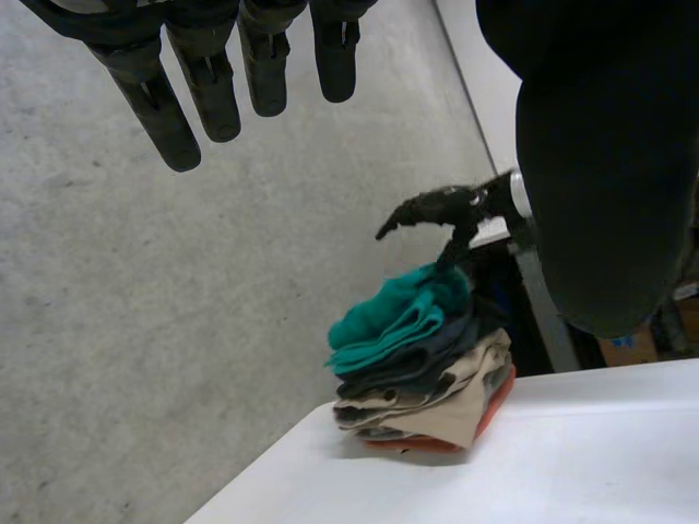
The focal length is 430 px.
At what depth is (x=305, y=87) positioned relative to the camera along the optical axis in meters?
1.266

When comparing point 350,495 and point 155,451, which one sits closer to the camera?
point 350,495

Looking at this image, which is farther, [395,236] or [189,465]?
[395,236]

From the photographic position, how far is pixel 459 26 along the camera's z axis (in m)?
2.374

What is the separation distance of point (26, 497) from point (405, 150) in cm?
151.2

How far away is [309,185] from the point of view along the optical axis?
1.160 m

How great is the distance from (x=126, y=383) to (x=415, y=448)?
0.451 m

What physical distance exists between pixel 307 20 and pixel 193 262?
98.7 centimetres

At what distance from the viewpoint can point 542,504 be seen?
0.424 meters

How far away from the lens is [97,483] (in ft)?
1.962

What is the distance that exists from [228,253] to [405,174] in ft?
3.079

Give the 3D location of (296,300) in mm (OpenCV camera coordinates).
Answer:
(-127, 82, 1008)

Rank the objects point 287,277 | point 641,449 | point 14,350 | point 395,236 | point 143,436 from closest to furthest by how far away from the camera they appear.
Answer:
1. point 641,449
2. point 14,350
3. point 143,436
4. point 287,277
5. point 395,236

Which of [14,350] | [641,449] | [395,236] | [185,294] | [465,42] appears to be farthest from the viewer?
[465,42]

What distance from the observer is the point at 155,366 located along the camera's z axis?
27.77 inches

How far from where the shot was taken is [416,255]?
1537mm

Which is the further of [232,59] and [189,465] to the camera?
[232,59]

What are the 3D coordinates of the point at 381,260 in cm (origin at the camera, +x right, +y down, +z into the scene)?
(9.7, -1.7, 134.7)

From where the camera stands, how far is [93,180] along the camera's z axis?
70.5cm

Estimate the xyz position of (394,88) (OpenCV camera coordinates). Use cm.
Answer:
(18.3, -73.4, 177.3)

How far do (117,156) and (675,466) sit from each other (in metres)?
0.887

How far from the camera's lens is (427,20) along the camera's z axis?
2.379m

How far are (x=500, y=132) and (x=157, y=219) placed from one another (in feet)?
6.985
